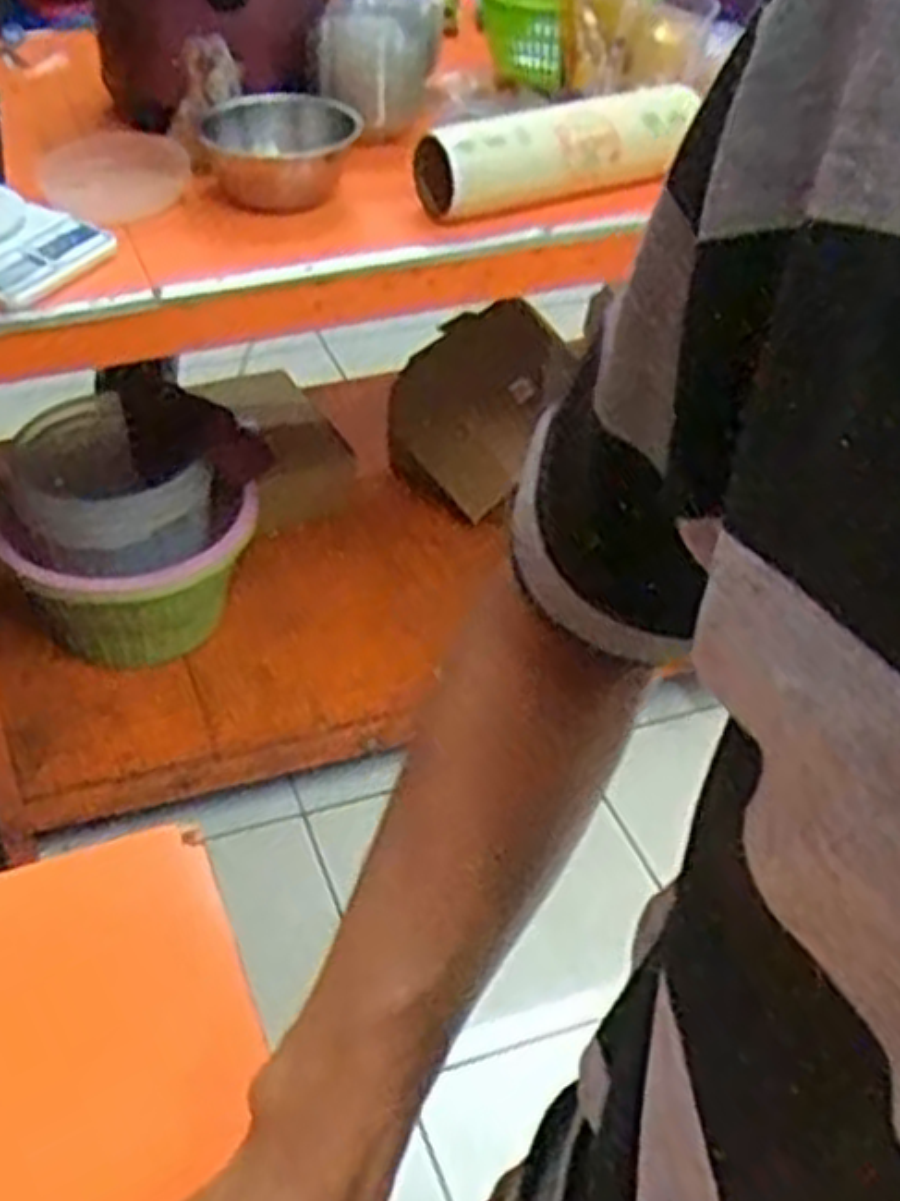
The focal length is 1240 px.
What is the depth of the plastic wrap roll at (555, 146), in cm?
131.7
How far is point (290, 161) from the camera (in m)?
1.312
